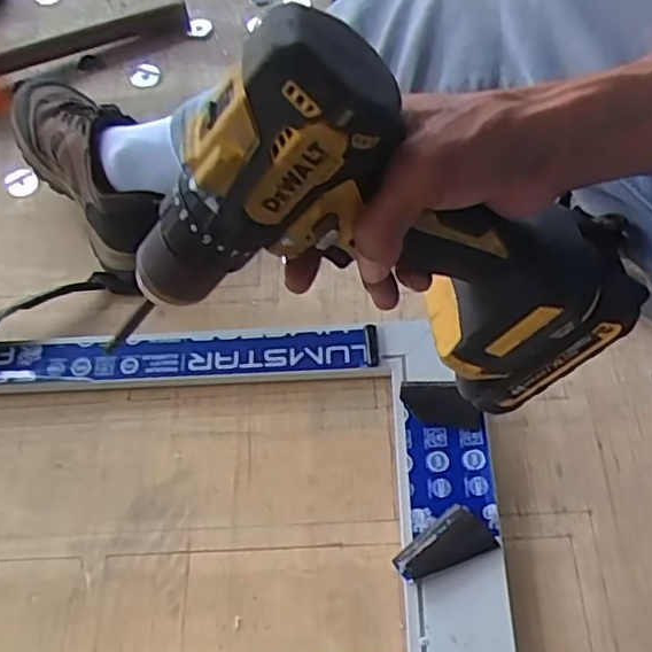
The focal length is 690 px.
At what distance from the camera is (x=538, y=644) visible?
0.495 m

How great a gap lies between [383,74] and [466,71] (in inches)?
5.86

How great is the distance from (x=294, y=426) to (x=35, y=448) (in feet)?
0.748

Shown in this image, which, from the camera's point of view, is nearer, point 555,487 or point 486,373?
point 486,373

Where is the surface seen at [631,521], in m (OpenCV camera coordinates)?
(0.246, 0.157, 0.536)

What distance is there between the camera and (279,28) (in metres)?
0.246

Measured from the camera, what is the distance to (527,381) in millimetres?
375

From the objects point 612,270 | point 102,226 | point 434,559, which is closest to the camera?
point 612,270

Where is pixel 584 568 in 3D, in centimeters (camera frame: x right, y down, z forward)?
(20.2, 18.9, 51.9)

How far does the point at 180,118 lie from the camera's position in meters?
0.593

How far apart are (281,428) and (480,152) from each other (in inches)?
14.95

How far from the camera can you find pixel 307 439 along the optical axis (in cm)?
59.6

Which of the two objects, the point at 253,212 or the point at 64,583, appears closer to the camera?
the point at 253,212

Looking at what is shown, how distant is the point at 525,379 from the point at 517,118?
0.152m

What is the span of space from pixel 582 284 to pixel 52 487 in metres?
0.469

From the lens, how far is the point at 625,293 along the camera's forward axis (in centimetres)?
33.8

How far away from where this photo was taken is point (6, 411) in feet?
2.078

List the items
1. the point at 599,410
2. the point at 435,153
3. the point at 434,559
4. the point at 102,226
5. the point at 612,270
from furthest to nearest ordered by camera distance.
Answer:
the point at 102,226, the point at 599,410, the point at 434,559, the point at 612,270, the point at 435,153

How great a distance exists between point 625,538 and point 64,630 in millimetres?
443

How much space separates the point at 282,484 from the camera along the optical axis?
0.571 metres

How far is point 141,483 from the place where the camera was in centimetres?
58.7

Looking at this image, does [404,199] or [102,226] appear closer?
[404,199]

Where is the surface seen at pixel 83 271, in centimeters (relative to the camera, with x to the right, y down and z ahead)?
(-24.1, -5.4, 70.0)
